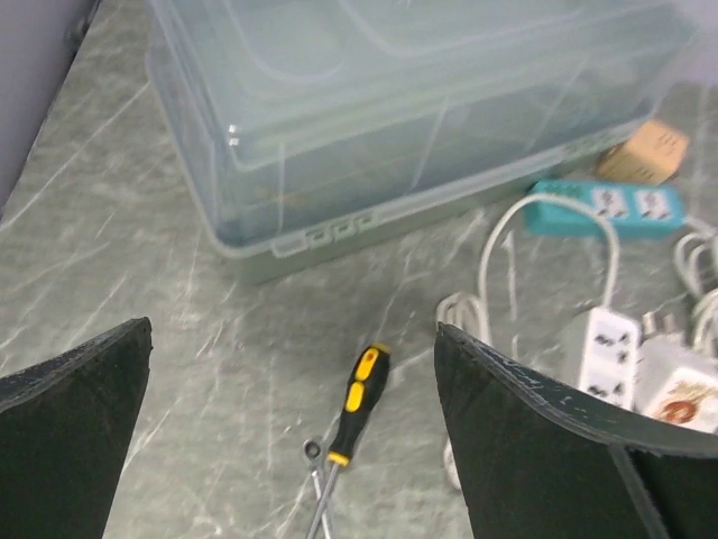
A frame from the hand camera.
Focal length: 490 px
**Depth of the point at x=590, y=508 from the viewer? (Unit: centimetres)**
6.9 cm.

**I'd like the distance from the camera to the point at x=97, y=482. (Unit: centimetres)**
10.6 cm.

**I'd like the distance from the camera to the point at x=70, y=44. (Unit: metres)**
0.532 m.

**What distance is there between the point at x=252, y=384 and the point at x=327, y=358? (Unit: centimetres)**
7.0 cm.

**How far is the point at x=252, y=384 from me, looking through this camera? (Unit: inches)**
16.3 in.

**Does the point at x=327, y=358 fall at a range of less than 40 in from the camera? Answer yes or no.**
Yes.

